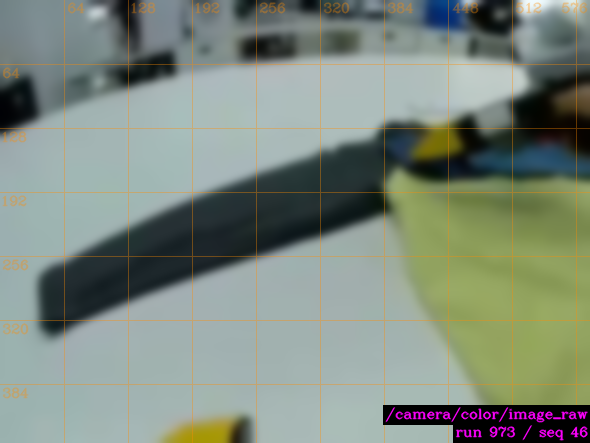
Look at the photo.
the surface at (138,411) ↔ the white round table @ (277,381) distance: 83 millimeters.
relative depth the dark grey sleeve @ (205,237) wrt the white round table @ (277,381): 111 millimeters.
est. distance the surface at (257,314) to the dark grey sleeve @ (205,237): 95 millimeters.
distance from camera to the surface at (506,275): 221 millimeters.
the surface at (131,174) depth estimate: 439 millimeters.
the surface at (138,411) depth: 177 millimeters.
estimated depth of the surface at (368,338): 202 millimeters.
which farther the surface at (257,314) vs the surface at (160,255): The surface at (160,255).
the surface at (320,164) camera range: 387 millimeters.
